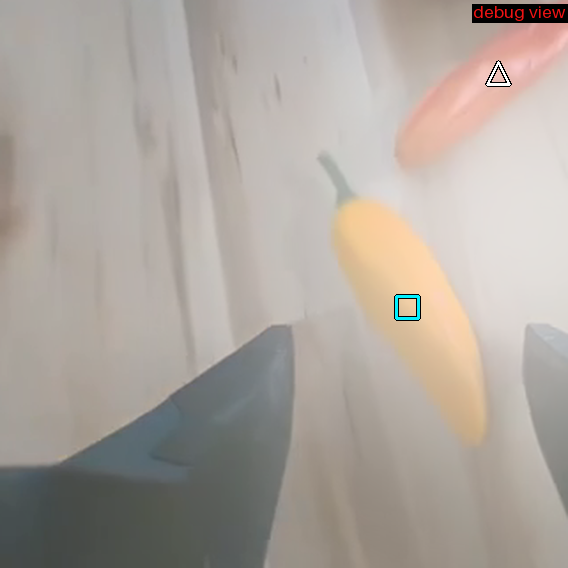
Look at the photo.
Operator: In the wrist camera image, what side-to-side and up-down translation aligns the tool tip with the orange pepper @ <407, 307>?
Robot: 0.002 m to the left and 0.006 m up
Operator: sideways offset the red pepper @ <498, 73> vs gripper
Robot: 0.017 m to the right
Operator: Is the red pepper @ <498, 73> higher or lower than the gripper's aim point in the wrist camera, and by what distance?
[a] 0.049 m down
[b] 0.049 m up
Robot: b
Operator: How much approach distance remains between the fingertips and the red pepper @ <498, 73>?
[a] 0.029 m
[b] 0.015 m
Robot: a
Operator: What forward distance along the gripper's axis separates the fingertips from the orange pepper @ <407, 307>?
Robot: 0.005 m
